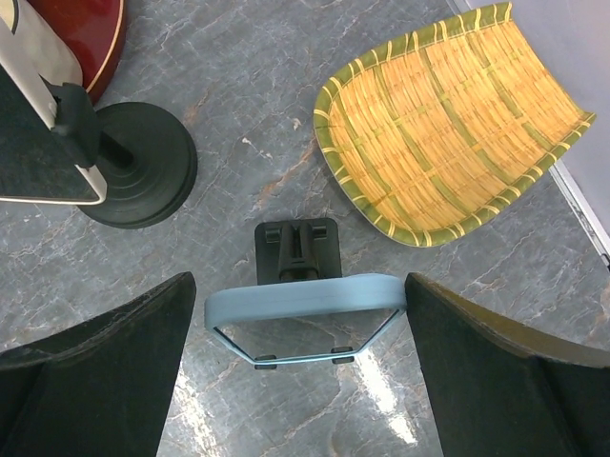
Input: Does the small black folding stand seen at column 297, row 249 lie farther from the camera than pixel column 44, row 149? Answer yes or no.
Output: yes
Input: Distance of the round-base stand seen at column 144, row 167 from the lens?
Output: roughly 30.8 cm
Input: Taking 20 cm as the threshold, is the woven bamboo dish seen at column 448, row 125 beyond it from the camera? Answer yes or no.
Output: yes
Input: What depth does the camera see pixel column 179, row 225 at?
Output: roughly 32.0 cm
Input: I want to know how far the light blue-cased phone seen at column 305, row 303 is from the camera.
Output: roughly 13.0 cm
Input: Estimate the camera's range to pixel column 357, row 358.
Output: roughly 30.4 cm
